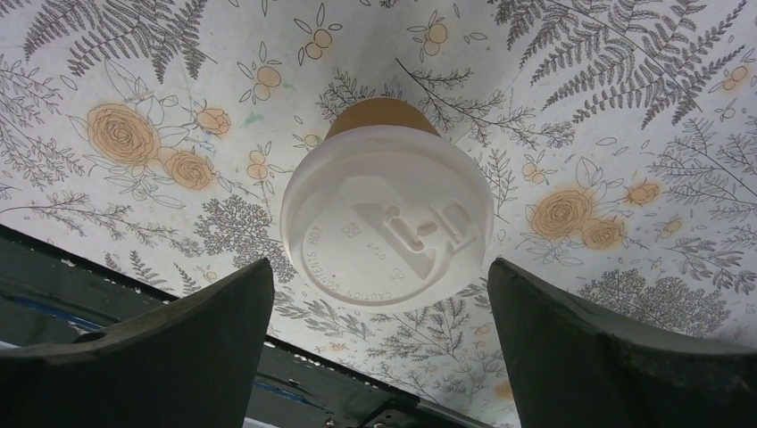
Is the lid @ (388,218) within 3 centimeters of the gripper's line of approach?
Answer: yes
